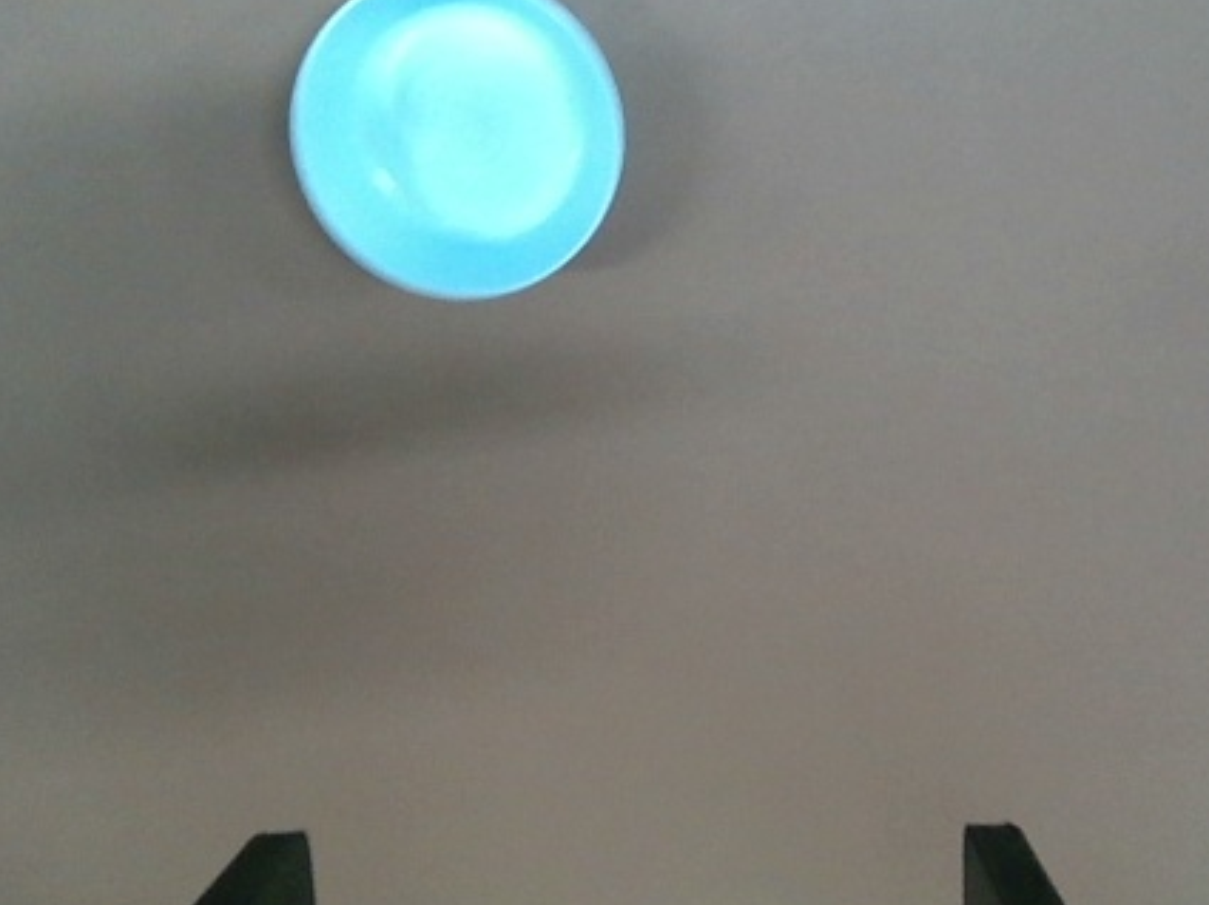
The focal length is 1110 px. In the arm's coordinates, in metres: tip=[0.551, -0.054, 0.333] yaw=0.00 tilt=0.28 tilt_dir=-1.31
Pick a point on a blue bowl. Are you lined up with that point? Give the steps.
Blue bowl: at (456, 115)
Where the gripper would land: (618, 287)
Offset right in the picture ~ -0.062 m
Offset up in the picture ~ 0.074 m
Picture right, in the arm's axes = (cos(yaw), sin(yaw)) = (cos(0.00), sin(0.00)) = (1.000, 0.000)
Picture up, in the arm's axes = (-sin(yaw), cos(yaw)) = (0.000, 1.000)
Move = offset right * picture right + offset up * picture up = -0.062 * (1.000, 0.000) + 0.074 * (0.000, 1.000) = (-0.062, 0.074) m
Target = tip + move = (0.551, -0.054) + (-0.062, 0.074) = (0.489, 0.020) m
Length of the move = sqrt((-0.062)**2 + 0.074**2) = 0.097 m
Lined up (within 0.02 m)? 0.097 >= 0.02, so no
